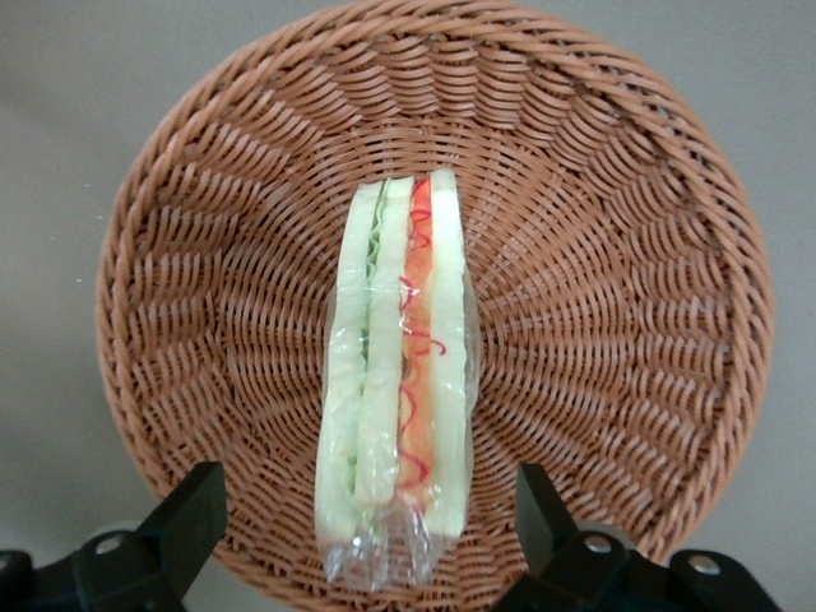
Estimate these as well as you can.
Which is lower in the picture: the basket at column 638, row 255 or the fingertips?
The fingertips.
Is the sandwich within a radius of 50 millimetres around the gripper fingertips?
Yes.
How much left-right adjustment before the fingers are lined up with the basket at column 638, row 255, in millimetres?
122 millimetres right.
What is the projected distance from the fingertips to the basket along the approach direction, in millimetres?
85 millimetres.
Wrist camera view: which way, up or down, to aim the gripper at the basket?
Up.
